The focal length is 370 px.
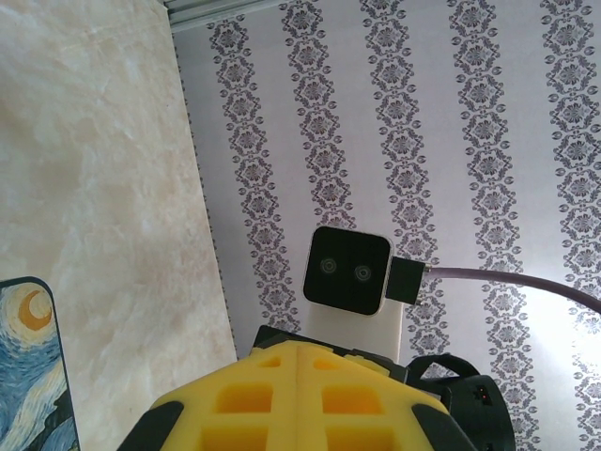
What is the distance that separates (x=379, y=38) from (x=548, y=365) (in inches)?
25.15

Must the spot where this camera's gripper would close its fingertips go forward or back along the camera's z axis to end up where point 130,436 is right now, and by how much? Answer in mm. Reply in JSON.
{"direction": "back", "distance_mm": 39}

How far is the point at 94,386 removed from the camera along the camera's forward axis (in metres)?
0.317

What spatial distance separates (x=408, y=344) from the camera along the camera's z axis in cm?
67.8

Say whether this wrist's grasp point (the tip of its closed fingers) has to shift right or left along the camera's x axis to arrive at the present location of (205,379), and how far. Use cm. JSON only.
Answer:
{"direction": "left", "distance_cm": 1.8}

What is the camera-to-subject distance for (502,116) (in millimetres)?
603

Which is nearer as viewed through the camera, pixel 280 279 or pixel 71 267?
pixel 71 267

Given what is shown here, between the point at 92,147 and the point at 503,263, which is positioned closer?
the point at 92,147

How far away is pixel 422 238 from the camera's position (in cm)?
64.9

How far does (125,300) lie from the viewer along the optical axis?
376mm

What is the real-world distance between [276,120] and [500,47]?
384 millimetres

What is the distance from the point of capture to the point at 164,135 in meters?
0.513

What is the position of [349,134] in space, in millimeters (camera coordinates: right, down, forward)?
(97, -163, 644)

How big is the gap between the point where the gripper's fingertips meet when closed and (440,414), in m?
0.041

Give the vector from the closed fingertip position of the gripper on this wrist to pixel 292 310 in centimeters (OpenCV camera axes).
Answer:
(-0.4, 12.1, 61.0)

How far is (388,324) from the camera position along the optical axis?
0.629 feet

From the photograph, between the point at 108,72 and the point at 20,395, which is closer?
the point at 20,395

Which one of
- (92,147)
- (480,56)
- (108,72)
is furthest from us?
(480,56)

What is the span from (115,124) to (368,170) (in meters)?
0.409

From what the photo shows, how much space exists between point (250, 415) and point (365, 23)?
2.237 ft

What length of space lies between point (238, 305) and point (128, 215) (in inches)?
14.26

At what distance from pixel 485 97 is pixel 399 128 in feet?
0.472

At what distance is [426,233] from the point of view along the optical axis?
25.46 inches

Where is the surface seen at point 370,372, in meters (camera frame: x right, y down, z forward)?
(0.016, 0.030, 0.076)

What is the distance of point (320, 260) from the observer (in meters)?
0.196

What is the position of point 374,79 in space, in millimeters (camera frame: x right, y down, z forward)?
(136, -254, 626)

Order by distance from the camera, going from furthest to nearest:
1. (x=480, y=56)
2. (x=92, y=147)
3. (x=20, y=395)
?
(x=480, y=56) > (x=92, y=147) > (x=20, y=395)
